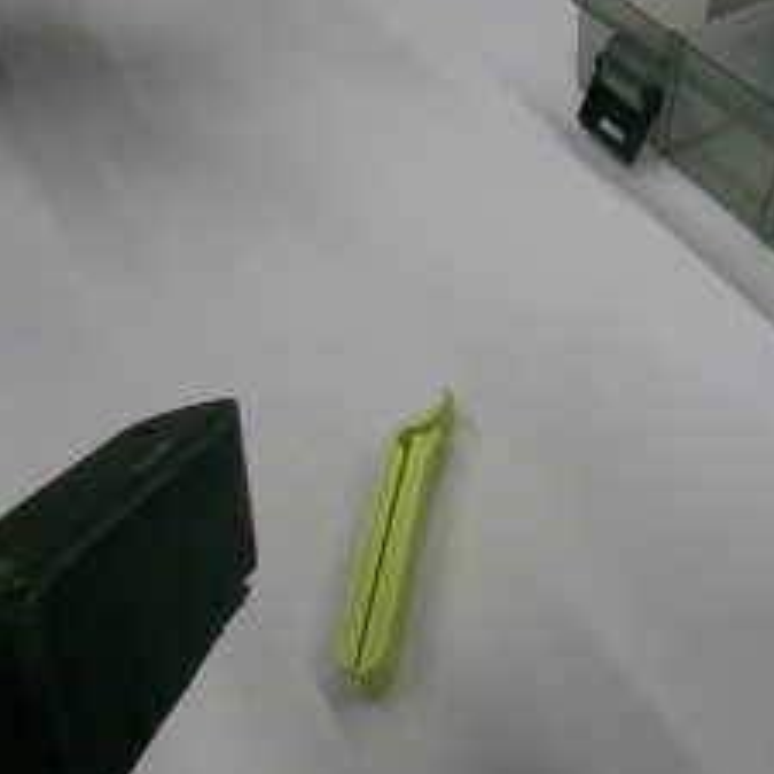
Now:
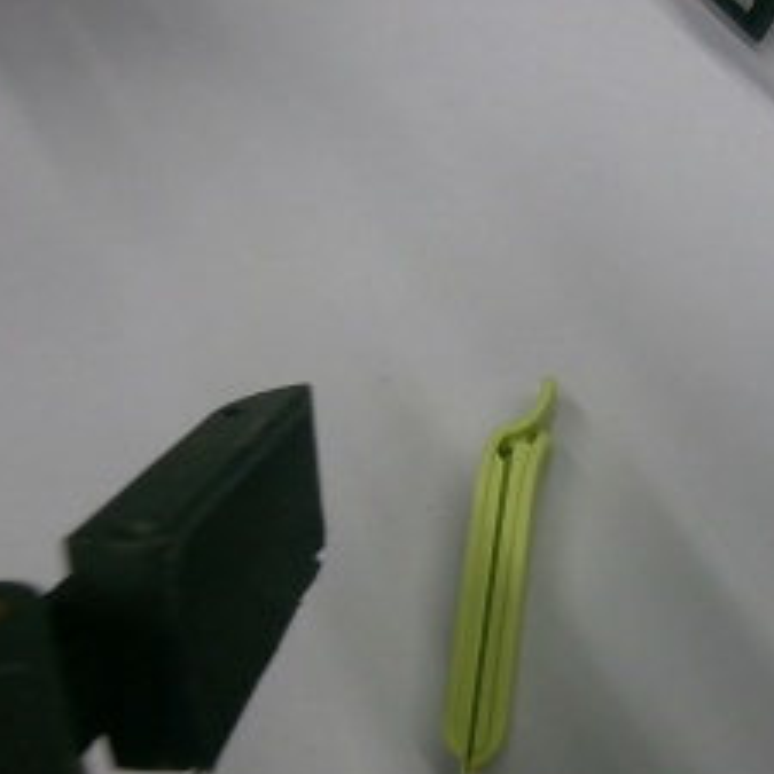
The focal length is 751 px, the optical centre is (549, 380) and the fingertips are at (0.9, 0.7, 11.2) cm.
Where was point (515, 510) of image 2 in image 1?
[410, 483]
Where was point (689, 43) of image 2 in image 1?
[578, 167]
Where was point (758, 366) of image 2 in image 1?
[622, 391]
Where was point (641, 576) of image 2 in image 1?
[517, 545]
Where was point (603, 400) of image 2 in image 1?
[496, 417]
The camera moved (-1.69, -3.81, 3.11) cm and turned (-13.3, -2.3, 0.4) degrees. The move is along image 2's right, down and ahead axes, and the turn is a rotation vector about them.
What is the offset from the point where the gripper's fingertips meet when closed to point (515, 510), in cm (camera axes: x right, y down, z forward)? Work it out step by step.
In image 1: (410, 483)
Lens distortion: small
Corrected for the turn = (410, 483) rotated by (13.3, 2.3, -0.4) degrees = (442, 309)
Disparity in y = 309 - 510 = -201 px
Pixels from centre = 309 - 380 = -71 px
Depth = (focal length × move down - pixels from centre × move ahead) / disparity = (751 × (-3.81) - (-71) × 3.11) / (-201) = (-2861.31 - (-220.81)) / (-201) = -2640.5 / (-201) = 13.1 cm
Right of the camera = (x - centre x) × depth / focal length = (515 - 549) × 13.1 / 751 = -0.6 cm
Down from the camera = (y - centre y) × depth / focal length = (510 - 380) × 13.1 / 751 = 2.3 cm
Offset = (right, down, depth) - fingertips = (-0.6, 2.3, 13.1) - (0.9, 0.7, 11.2) = (-1.5, 1.6, 1.9) cm
Between the fingers? no
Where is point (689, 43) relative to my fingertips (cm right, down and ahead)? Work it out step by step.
In image 1: (578, 167)
Lens distortion: small
Corrected for the turn = (578, 167) rotated by (13.3, 2.3, -0.4) degrees = (611, -40)
Disparity in y = -40 - 43 = -83 px
Pixels from centre = -40 - 380 = -420 px
Depth = (focal length × move down - pixels from centre × move ahead) / disparity = (751 × (-3.81) - (-420) × 3.11) / (-83) = (-2861.31 - (-1306.2)) / (-83) = -1555.11 / (-83) = 18.7 cm
Right of the camera = (x - centre x) × depth / focal length = (689 - 549) × 18.7 / 751 = 3.5 cm
Down from the camera = (y - centre y) × depth / focal length = (43 - 380) × 18.7 / 751 = -8.4 cm
Offset = (right, down, depth) - fingertips = (3.5, -8.4, 18.7) - (0.9, 0.7, 11.2) = (2.6, -9.1, 7.5) cm
Between the fingers? no
